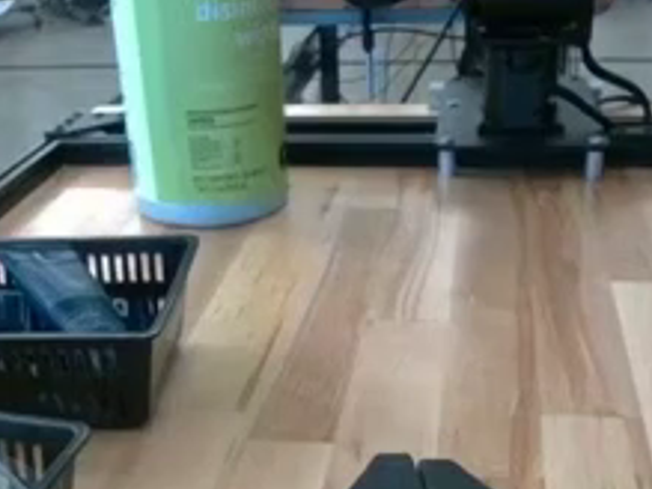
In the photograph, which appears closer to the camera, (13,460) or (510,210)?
(13,460)

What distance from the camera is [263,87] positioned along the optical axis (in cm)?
63.5

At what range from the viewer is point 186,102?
618 mm

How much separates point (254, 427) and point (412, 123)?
42.4 centimetres

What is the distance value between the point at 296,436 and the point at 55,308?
122mm

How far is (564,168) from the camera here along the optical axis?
28.50 inches

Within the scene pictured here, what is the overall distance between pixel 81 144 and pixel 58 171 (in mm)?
30

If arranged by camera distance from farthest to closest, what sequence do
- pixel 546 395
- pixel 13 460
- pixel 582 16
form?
pixel 582 16
pixel 546 395
pixel 13 460

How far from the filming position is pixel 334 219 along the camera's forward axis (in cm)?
65.7

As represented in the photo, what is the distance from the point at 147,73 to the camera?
0.62 m

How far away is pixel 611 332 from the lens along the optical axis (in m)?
0.49

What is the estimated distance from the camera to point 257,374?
466 millimetres

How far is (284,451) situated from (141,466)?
61 mm

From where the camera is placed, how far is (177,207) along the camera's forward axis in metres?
0.65

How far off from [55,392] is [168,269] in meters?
0.10

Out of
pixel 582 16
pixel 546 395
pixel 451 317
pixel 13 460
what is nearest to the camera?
pixel 13 460

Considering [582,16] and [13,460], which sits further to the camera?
[582,16]

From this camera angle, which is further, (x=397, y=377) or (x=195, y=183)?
(x=195, y=183)

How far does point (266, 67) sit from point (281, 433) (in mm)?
292

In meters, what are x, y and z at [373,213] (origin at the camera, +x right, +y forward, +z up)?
(0.032, 0.666, 0.020)

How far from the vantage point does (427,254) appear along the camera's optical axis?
59.4cm

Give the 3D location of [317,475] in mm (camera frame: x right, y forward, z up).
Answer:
(-4, 387, -94)

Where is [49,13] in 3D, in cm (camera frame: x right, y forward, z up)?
(-168.8, 605.8, 139.3)
